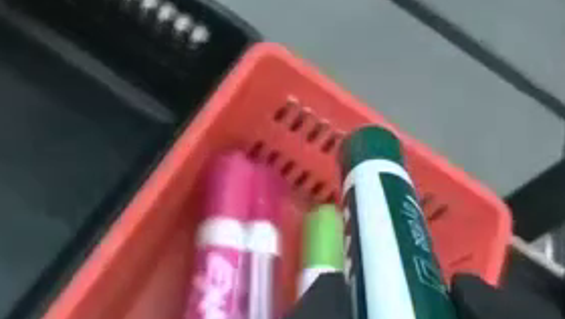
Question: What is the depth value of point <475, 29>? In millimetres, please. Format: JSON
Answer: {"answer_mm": 1915}

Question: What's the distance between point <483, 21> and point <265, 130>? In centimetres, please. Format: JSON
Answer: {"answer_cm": 186.0}

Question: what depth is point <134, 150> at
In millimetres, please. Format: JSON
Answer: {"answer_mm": 254}

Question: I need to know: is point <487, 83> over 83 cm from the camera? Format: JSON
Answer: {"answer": true}

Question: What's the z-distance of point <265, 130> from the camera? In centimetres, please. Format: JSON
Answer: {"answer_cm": 25.0}

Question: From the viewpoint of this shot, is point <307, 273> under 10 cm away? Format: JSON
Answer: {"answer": false}

